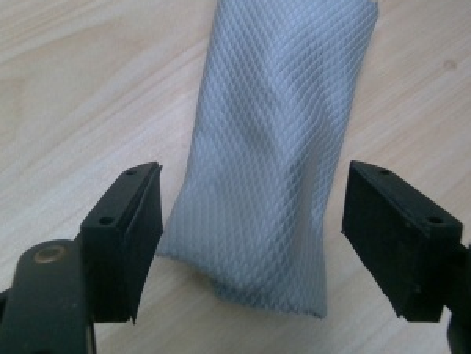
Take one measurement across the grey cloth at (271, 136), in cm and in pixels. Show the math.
Real size: about 6.2 cm
Endpoints: (196, 123), (340, 148)
Size in pixels = sqrt((340 - 196)^2 + (148 - 123)^2) = 146 px
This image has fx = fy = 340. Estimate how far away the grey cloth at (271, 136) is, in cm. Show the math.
Depth = focal length * real size / size in pixels = 340 * 6.2 / 146 = 14.4 cm
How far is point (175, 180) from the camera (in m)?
0.14
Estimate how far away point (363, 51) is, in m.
0.15
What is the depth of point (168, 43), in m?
0.15
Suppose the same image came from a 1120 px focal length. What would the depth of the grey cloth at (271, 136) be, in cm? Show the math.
Depth = focal length * real size / size in pixels = 1120 * 6.2 / 146 = 47.6 cm
